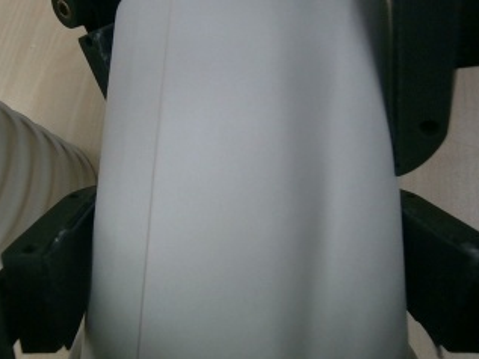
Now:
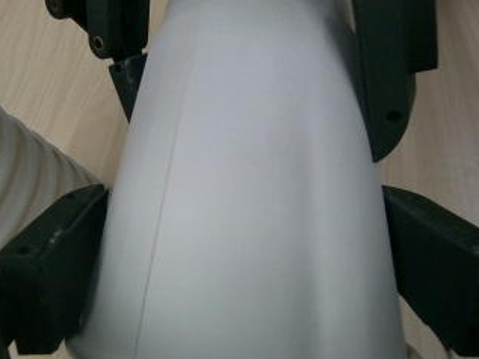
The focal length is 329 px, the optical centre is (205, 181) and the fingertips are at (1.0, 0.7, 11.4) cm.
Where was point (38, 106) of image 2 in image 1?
out of view
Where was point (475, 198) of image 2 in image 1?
out of view
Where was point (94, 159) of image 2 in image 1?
[63, 116]
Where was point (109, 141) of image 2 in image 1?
[80, 96]
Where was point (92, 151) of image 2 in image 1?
[62, 107]
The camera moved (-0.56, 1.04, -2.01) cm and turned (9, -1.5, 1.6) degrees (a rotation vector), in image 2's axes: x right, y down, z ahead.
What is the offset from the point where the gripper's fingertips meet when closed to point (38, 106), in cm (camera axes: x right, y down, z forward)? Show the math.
In image 1: out of view, so can't triangulate
Depth by eye ~ 26.7 cm
Right of the camera = (x - centre x) * depth / focal length = (38 - 205) * 26.7 / 329 = -13.6 cm
Down from the camera = (y - centre y) * depth / focal length = (106 - 181) * 26.7 / 329 = -6.1 cm
Offset = (right, down, depth) - fingertips = (-13.6, -6.1, 26.7) - (1.0, 0.7, 11.4) = (-14.6, -6.8, 15.3) cm
Between the fingers? no
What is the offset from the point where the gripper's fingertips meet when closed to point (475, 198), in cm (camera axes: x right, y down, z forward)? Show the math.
In image 1: out of view, so can't triangulate
Depth by eye ~ 14.9 cm
Right of the camera ~ 12.4 cm
Down from the camera ~ 0.8 cm
Offset = (right, down, depth) - fingertips = (12.4, 0.8, 14.9) - (1.0, 0.7, 11.4) = (11.4, 0.1, 3.5) cm
Between the fingers? no
